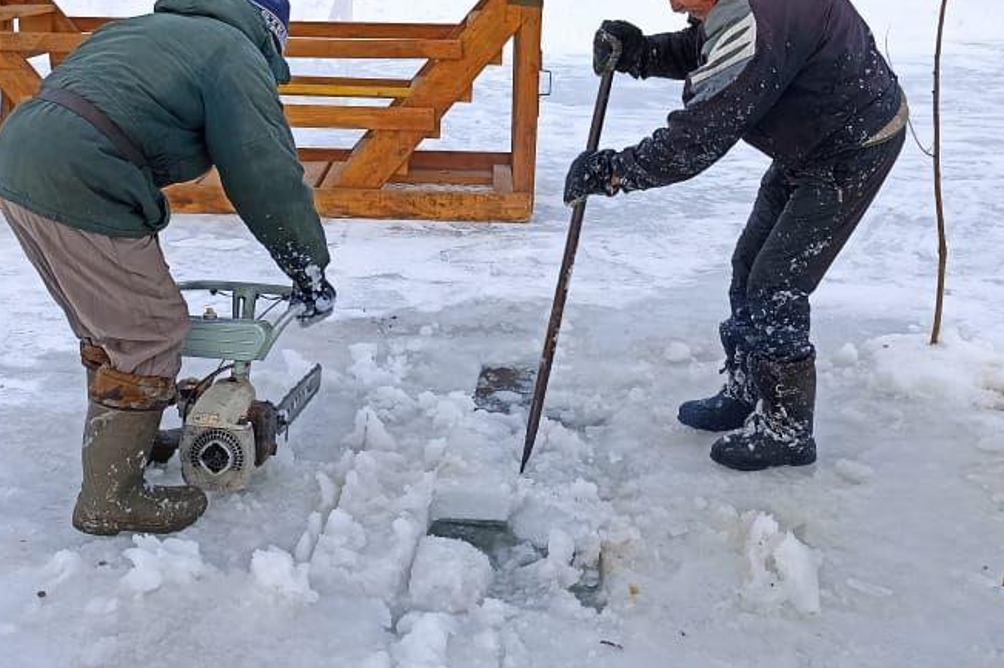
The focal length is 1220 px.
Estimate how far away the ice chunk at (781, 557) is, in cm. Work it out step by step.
Opposite edges: (769, 513), (769, 606)
Real size ~ 23.3 cm
Size in pixels = 606 - 513 = 93 px
Depth = focal length * real size / size in pixels = 1220 * 23.3 / 93 = 305.7 cm
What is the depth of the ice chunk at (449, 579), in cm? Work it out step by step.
Opposite edges: (409, 576), (493, 576)
Real size ~ 21.2 cm
Size in pixels = 493 - 409 = 84 px
Depth = focal length * real size / size in pixels = 1220 * 21.2 / 84 = 307.9 cm
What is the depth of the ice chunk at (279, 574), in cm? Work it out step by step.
Opposite edges: (249, 566), (318, 594)
Real size ~ 18.4 cm
Size in pixels = sqrt((318 - 249)**2 + (594 - 566)**2) = 74 px
Depth = focal length * real size / size in pixels = 1220 * 18.4 / 74 = 303.4 cm
